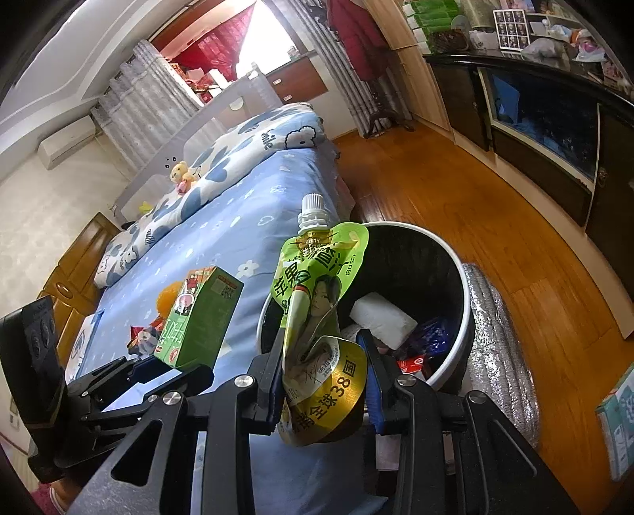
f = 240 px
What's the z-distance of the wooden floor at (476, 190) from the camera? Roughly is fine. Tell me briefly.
Roughly 0.94m from the viewpoint.

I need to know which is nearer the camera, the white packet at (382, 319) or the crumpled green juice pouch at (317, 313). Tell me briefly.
The crumpled green juice pouch is nearer the lens.

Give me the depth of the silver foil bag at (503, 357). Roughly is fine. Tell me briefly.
Roughly 0.37m from the viewpoint.

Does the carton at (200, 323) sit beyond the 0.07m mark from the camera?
Yes.

